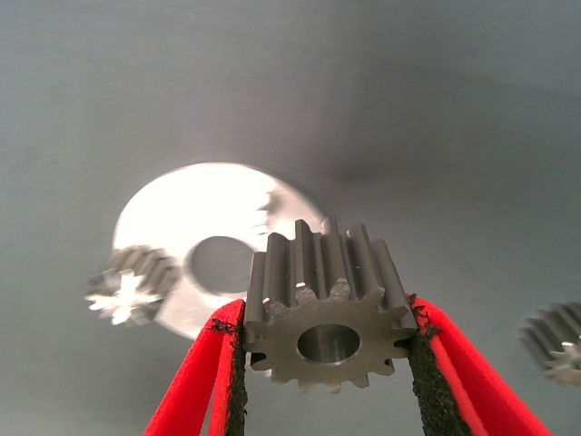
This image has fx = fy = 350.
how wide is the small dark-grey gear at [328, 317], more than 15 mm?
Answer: Yes.
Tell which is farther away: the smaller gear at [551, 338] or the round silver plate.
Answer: smaller gear
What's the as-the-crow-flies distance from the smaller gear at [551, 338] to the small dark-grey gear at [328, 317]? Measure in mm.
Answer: 249
